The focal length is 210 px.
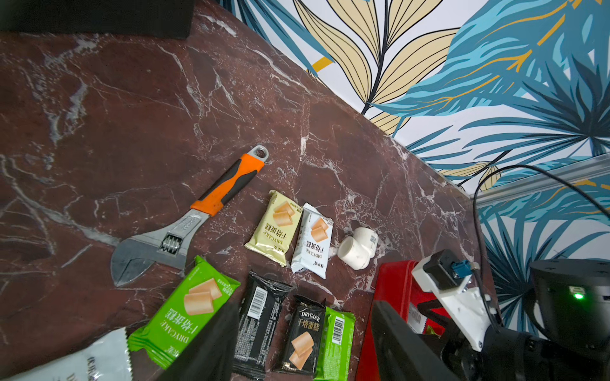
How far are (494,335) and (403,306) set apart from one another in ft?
0.303

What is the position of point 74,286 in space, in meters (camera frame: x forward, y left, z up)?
(0.169, 0.182, -0.072)

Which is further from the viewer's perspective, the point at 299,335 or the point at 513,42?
the point at 513,42

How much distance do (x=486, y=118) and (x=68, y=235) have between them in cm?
71.0

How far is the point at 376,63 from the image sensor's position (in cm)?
41.6

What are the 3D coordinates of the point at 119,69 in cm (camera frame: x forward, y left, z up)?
(23.7, 20.5, 12.5)

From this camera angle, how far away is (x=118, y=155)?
0.694 ft

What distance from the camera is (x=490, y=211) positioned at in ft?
2.293

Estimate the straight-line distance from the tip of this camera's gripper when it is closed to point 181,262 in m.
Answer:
0.157

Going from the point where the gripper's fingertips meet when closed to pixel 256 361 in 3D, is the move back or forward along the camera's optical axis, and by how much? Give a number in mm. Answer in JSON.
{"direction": "forward", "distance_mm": 113}

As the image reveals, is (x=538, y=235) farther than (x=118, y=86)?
Yes

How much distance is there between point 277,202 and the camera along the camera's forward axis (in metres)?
0.275

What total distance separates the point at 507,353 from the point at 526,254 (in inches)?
22.29

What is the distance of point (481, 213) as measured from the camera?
717 millimetres

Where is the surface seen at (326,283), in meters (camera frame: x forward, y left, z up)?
(0.296, -0.031, -0.122)

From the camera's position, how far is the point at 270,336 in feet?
0.732

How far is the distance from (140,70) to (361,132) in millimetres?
377

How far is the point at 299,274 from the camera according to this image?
0.912ft

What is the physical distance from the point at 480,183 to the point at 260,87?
0.722 metres

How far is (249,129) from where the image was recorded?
30.5cm

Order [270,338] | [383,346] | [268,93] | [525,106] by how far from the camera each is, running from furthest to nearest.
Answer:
[525,106], [268,93], [270,338], [383,346]

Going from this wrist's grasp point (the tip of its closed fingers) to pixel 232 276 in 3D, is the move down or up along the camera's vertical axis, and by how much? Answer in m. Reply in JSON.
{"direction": "down", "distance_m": 0.039}

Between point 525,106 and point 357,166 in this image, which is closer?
point 357,166

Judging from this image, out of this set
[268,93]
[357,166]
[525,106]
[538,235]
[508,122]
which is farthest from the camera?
[538,235]

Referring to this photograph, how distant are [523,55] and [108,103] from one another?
2.046 feet

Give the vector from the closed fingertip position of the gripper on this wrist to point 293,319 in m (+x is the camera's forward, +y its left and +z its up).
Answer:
(0.144, 0.012, -0.086)

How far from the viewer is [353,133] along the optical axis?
44.2 centimetres
